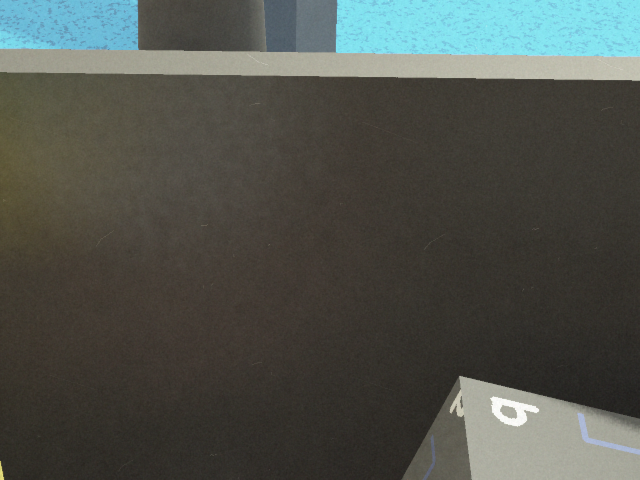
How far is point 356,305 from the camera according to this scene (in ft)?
1.016

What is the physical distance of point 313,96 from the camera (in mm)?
276

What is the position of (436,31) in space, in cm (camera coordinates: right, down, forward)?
(16.5, -29.5, 200.4)

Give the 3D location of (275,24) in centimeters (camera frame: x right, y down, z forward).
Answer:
(-5.5, -26.5, 174.3)

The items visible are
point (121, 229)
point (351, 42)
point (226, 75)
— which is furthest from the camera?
point (351, 42)

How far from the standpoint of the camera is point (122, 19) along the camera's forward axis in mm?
2012

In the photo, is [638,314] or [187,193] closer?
[187,193]

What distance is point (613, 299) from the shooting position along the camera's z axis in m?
0.309

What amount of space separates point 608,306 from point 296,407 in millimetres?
75

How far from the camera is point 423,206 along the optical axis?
0.293 meters

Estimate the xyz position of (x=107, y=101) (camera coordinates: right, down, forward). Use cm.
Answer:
(-4.2, -2.7, 27.7)

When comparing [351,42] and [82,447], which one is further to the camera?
[351,42]

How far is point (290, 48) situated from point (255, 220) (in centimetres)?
147.6

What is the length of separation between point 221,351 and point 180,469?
4.0cm

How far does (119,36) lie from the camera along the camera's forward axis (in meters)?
1.975

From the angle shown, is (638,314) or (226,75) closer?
(226,75)

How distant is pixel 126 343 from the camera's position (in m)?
0.316

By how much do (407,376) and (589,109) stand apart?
7.9 centimetres

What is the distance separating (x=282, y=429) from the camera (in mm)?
333

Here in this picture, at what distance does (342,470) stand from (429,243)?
0.072 m

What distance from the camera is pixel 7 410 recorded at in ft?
1.078

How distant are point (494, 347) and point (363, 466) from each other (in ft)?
0.158

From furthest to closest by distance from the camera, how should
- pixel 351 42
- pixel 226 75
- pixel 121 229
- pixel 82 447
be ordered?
pixel 351 42 > pixel 82 447 > pixel 121 229 > pixel 226 75
